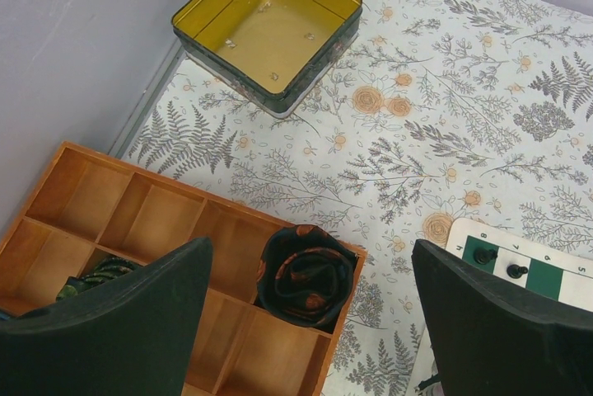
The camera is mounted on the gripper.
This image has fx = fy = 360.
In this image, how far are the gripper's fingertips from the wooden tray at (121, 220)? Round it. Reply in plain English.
The gap between the jaw tips and the wooden tray at (121, 220) is about 31 centimeters.
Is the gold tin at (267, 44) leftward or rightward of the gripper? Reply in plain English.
To line up with the gold tin at (267, 44), the gripper must shift left.
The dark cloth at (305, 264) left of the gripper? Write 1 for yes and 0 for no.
1
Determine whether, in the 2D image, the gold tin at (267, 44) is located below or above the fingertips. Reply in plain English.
In the 2D image, the gold tin at (267, 44) is above the fingertips.
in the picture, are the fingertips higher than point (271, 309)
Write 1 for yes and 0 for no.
1.
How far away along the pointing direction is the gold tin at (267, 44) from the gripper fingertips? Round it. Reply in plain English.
The along-axis distance from the fingertips to the gold tin at (267, 44) works out to 38 centimeters.
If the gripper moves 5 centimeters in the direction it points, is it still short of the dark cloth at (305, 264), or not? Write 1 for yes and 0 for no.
1
